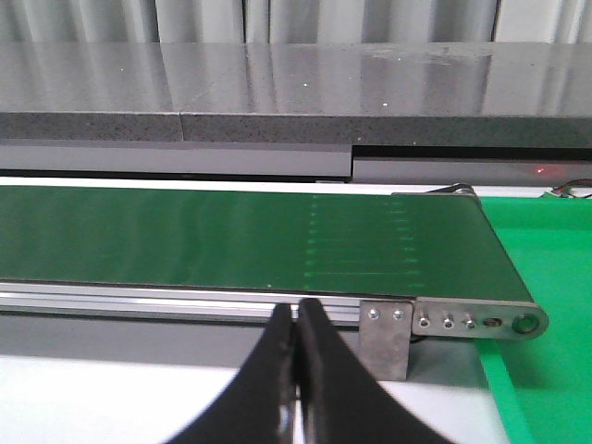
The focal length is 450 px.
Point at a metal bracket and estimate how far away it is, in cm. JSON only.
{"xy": [388, 338], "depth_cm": 30.4}
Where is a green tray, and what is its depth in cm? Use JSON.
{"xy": [546, 278], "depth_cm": 41.4}
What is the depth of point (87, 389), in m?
0.32
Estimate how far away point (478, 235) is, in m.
0.36
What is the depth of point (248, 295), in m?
0.30
